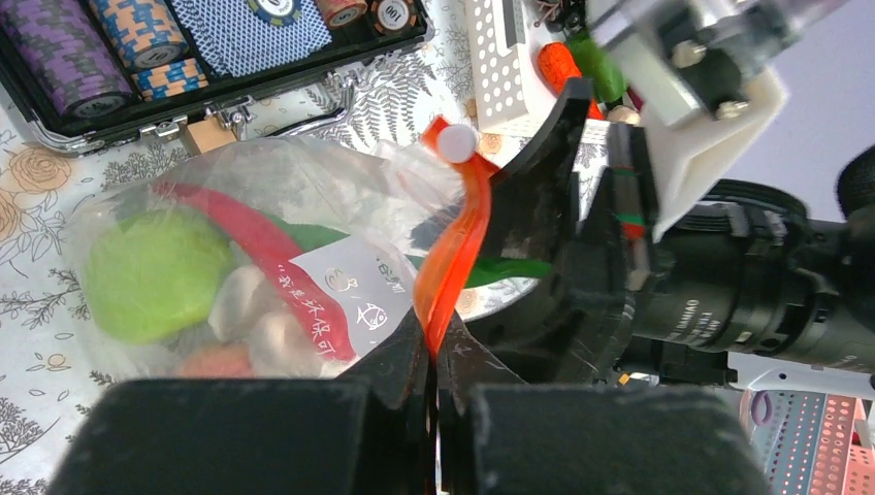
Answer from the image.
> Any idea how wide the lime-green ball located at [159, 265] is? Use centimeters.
approx. 6.6 centimeters
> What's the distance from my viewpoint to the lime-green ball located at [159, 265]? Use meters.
approx. 0.236 meters
